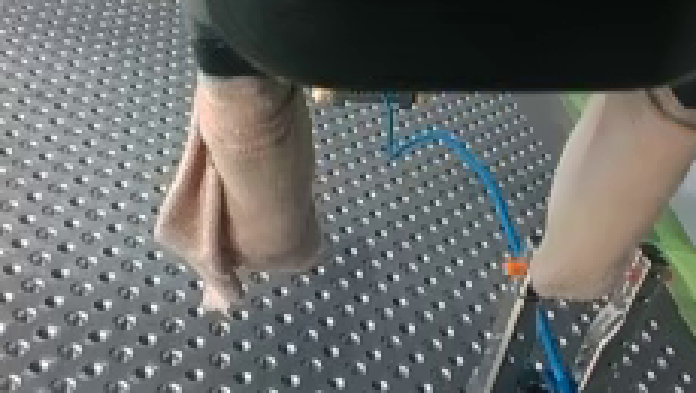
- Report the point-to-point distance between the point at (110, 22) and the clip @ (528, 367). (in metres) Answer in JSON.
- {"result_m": 0.516}
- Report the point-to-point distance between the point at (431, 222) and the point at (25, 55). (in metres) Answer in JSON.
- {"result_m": 0.281}
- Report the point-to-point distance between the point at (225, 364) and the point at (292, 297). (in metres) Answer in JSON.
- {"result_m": 0.054}
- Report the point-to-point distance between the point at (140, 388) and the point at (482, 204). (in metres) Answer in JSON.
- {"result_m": 0.260}
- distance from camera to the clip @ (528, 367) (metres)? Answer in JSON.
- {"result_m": 0.232}
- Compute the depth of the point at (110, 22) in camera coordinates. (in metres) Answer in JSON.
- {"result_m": 0.669}
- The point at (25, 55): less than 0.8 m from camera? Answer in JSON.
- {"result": true}
